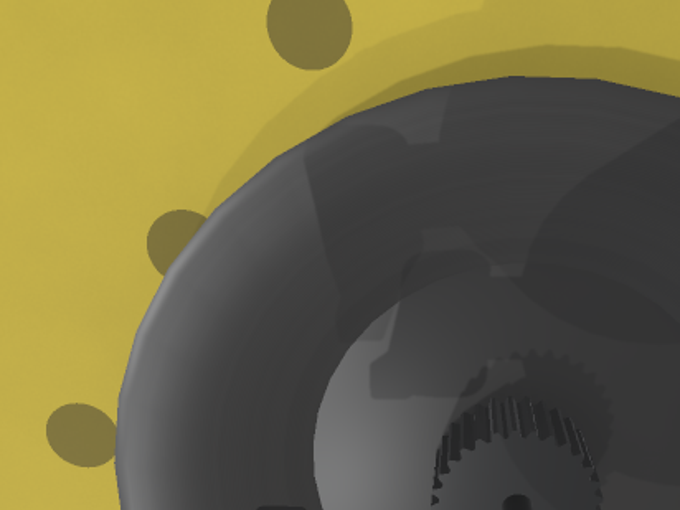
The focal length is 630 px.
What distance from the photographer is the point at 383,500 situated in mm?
153

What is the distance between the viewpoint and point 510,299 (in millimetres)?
135

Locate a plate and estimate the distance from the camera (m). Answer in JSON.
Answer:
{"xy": [535, 289], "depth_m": 0.134}

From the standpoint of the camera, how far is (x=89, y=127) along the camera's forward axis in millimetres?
150

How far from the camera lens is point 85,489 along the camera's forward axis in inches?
6.77

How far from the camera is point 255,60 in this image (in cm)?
13.9

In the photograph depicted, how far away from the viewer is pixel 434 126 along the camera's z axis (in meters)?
0.117

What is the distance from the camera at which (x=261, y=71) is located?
139mm

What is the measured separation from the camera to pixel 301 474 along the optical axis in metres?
0.154
